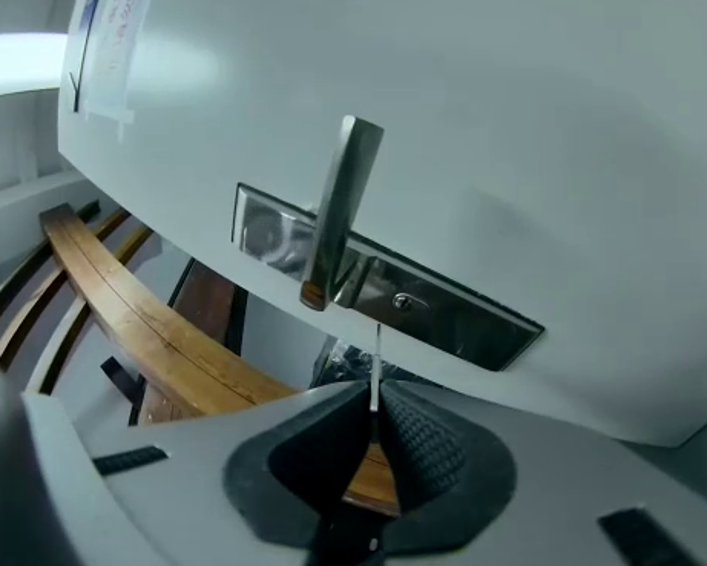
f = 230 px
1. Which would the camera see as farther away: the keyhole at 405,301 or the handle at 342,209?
the keyhole
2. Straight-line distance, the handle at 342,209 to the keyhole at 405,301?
0.122 metres
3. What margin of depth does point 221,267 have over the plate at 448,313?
0.083 metres
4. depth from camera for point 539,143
0.121 metres
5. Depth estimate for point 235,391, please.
0.446 metres
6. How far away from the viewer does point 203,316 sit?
0.734 metres
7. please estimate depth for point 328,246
0.137 metres
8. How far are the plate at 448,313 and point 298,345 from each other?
2.075 metres
